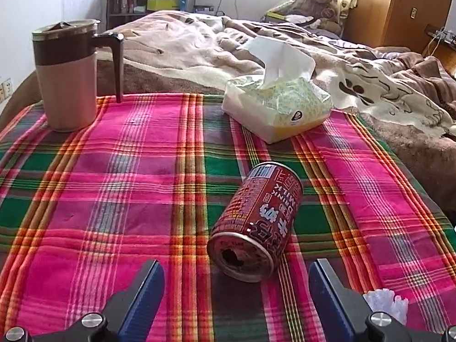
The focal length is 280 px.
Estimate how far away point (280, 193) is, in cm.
20.4
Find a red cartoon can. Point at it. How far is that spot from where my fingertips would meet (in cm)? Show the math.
Where the fingertips would meet: pixel (238, 264), depth ≈ 13.1 cm
Red cartoon can: pixel (250, 236), depth ≈ 17.2 cm
Forward = object depth - fingertip depth = 17.2 - 13.1 = 4.1 cm
Right of the fingertips ≈ 0.7 cm
Down from the fingertips ≈ -0.7 cm
Distance = √(forward² + right² + down²) = √(4.1² + 0.7² + (-0.7)²) = 4.2 cm
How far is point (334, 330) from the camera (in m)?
0.08
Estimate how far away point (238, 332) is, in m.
0.17
